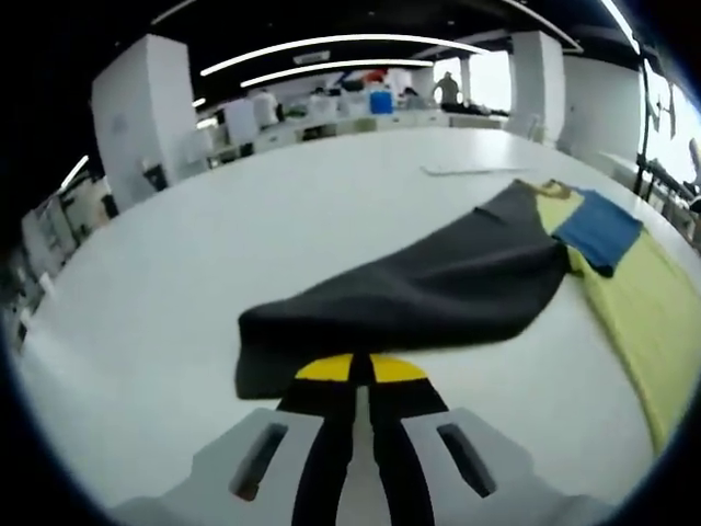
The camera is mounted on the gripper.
point x=461, y=213 distance to camera: 0.25 metres
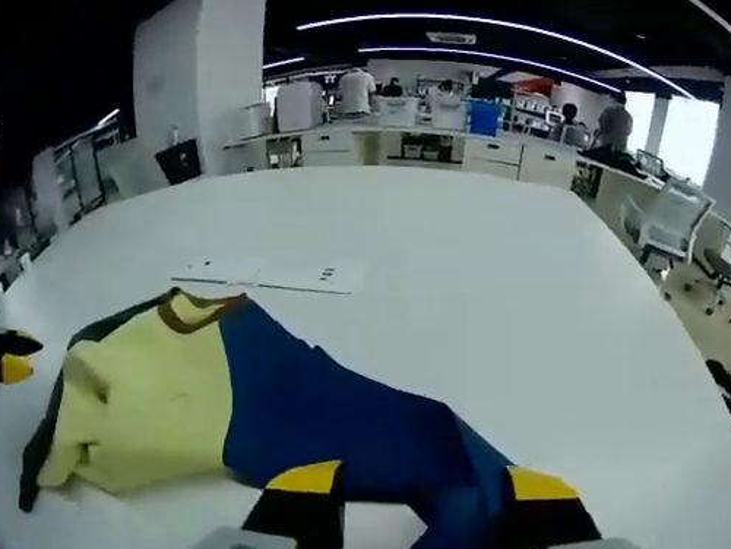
point x=326, y=265 distance to camera: 0.39 metres
